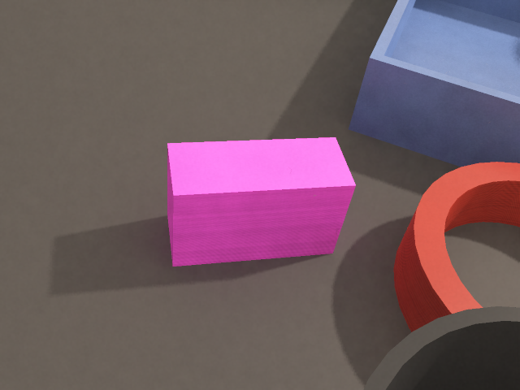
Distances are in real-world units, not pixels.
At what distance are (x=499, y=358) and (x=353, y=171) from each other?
14.2cm

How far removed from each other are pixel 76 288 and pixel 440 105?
0.531ft

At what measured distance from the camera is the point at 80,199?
8.41 inches

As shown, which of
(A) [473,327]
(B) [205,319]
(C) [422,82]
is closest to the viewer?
(A) [473,327]

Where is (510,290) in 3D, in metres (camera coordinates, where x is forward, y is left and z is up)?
(0.207, -0.093, -0.035)

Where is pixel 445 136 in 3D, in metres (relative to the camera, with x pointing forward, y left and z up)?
(0.246, -0.081, 0.026)

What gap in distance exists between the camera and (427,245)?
0.186 m

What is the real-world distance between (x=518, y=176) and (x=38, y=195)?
0.184 meters

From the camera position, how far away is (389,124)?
25.3 cm

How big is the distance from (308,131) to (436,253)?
9.6 centimetres

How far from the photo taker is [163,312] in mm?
184

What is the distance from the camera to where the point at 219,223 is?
0.185 metres

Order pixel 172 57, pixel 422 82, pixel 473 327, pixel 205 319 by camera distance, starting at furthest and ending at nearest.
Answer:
pixel 172 57 → pixel 422 82 → pixel 205 319 → pixel 473 327

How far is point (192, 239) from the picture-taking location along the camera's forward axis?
0.188 meters

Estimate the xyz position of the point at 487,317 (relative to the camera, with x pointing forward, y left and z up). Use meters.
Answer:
(0.100, -0.040, -0.022)

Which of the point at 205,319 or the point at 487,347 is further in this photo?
the point at 205,319

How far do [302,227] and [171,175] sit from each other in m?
0.049

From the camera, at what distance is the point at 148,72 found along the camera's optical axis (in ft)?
0.904

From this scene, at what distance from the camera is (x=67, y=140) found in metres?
0.235

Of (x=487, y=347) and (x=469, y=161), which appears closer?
(x=487, y=347)

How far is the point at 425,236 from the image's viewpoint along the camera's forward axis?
188 millimetres

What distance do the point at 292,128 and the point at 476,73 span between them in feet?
0.389

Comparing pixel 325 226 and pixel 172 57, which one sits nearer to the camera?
pixel 325 226
